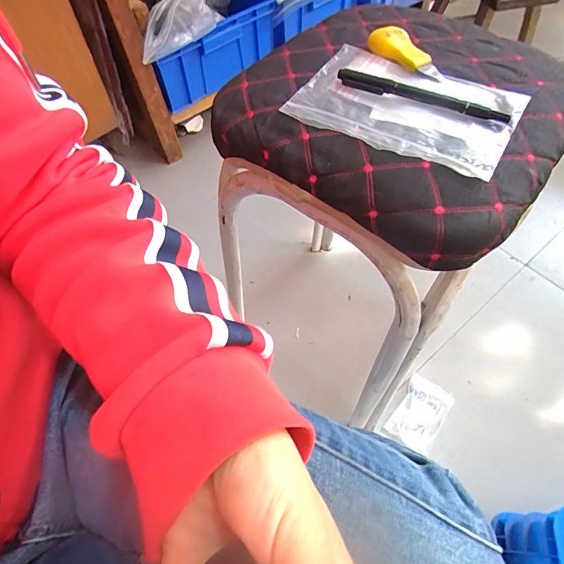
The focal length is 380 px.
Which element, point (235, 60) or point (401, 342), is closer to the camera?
point (401, 342)

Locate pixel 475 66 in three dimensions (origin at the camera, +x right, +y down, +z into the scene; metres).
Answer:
(0.173, -0.193, 0.343)

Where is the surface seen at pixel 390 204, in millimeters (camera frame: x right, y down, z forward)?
(76, -54, 267)

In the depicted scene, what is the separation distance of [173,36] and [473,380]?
2.852 feet

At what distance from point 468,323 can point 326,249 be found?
307mm

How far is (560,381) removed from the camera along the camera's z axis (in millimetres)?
661

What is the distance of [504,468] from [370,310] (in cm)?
33.0

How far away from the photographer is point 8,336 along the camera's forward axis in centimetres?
24.2

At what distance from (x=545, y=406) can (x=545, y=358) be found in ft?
0.286

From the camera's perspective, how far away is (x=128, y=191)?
235 millimetres

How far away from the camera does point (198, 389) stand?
0.507 feet

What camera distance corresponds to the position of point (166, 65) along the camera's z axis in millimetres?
813

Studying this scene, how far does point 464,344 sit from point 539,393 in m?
0.138

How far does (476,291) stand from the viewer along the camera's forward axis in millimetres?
742

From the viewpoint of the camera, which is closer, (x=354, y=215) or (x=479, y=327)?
(x=354, y=215)

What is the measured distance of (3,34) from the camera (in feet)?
0.623

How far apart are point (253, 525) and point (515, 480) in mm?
643

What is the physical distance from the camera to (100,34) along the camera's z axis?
0.822m

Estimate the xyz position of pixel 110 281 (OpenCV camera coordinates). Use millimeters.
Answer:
(-87, 0, 195)

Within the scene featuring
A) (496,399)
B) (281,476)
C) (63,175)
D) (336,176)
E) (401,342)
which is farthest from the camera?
(496,399)

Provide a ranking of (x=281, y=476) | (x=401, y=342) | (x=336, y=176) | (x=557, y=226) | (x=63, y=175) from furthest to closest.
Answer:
(x=557, y=226)
(x=401, y=342)
(x=336, y=176)
(x=63, y=175)
(x=281, y=476)

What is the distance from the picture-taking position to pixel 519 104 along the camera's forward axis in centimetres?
30.2

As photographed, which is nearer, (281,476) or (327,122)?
(281,476)
